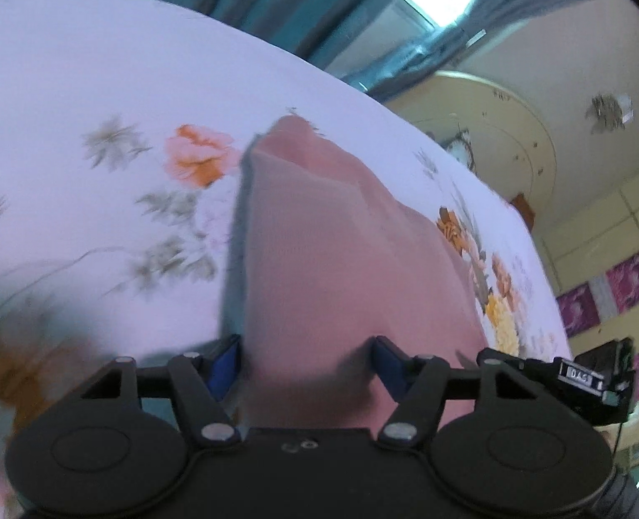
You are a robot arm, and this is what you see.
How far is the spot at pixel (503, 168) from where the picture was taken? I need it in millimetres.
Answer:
1650
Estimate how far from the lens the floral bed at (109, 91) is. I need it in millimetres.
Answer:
167
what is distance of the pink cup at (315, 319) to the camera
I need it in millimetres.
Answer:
can't see any pink cup
